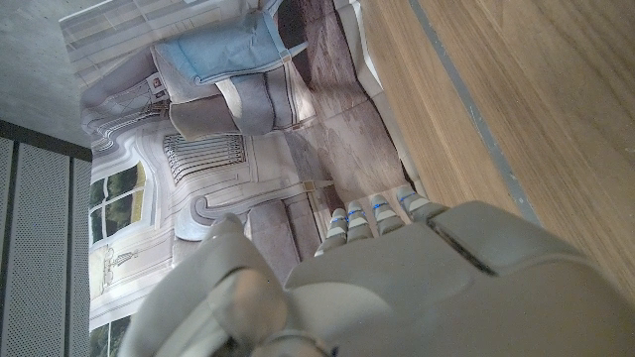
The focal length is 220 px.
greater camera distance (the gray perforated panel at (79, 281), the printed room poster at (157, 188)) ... The gray perforated panel.
